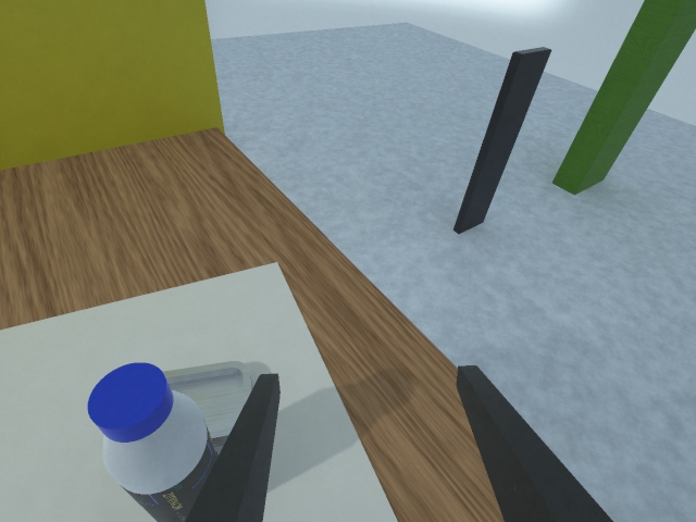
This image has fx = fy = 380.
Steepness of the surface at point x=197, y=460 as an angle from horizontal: 90 deg
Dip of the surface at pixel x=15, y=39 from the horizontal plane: 90 deg
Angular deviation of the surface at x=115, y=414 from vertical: 90 deg
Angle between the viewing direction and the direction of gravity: 47 deg
